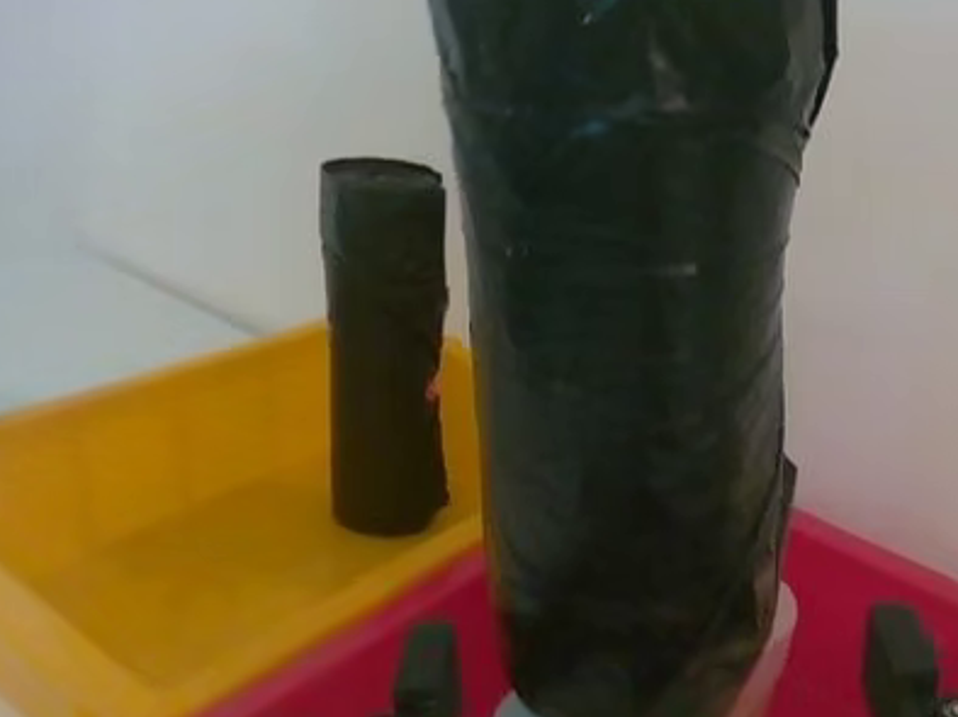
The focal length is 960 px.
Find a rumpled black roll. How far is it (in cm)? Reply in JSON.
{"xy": [387, 346], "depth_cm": 38.4}
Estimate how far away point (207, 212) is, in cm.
59.9
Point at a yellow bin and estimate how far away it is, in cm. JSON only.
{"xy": [62, 514], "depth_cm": 38.3}
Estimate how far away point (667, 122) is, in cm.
11.1
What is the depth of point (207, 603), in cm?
38.4
